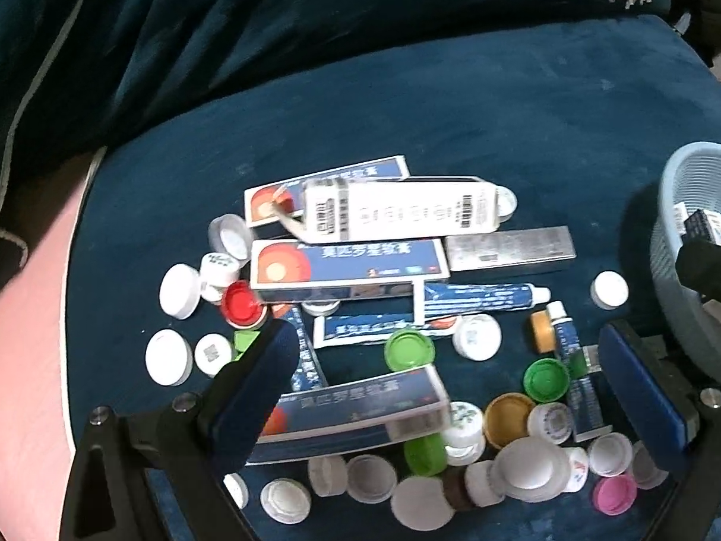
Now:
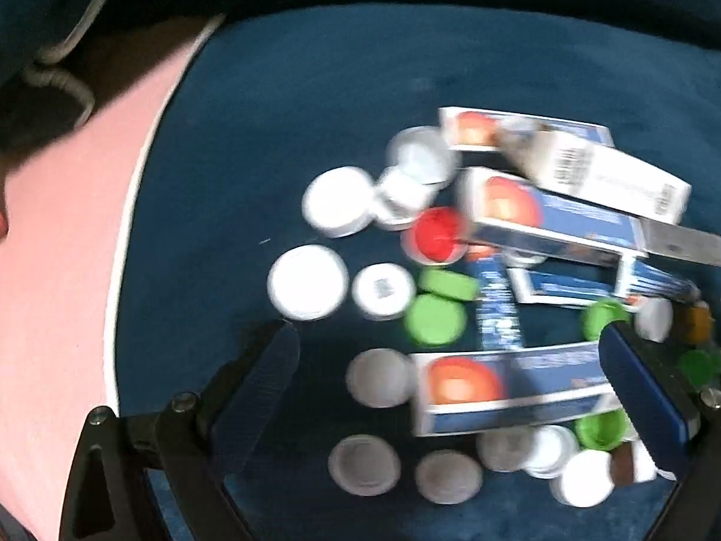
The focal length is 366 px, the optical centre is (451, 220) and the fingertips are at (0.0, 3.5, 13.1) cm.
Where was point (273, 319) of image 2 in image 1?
[154, 388]
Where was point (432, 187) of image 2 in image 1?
[239, 264]
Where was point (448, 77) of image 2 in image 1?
[264, 155]
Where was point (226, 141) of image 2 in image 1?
[112, 257]
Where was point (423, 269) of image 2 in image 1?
[236, 334]
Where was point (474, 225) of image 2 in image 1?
[256, 292]
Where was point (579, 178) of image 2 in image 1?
[343, 224]
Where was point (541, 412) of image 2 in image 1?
[322, 444]
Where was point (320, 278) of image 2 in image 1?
[174, 353]
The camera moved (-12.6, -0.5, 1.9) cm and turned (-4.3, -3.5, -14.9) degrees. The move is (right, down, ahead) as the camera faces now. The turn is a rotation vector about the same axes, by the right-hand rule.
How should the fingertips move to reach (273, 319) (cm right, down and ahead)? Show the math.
Match in image 1: (154, 388)
Lens distortion: too large to triangulate
Depth ≈ 17.2 cm
Right of the camera ≈ -9.4 cm
Down from the camera ≈ 5.2 cm
Offset = (right, down, depth) - fingertips = (-9.4, 5.2, 17.2) - (0.0, 3.5, 13.1) = (-9.4, 1.7, 4.1) cm
Between the fingers? no
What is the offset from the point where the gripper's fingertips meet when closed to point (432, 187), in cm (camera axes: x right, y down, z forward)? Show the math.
Match in image 1: (239, 264)
Lens distortion: too large to triangulate
Depth ≈ 21.0 cm
Right of the camera = (x - centre x) * depth / focal length = (432 - 451) * 21.0 / 366 = -1.1 cm
Down from the camera = (y - centre y) * depth / focal length = (187 - 220) * 21.0 / 366 = -1.9 cm
Offset = (right, down, depth) - fingertips = (-1.1, -1.9, 21.0) - (0.0, 3.5, 13.1) = (-1.1, -5.4, 7.9) cm
Between the fingers? no
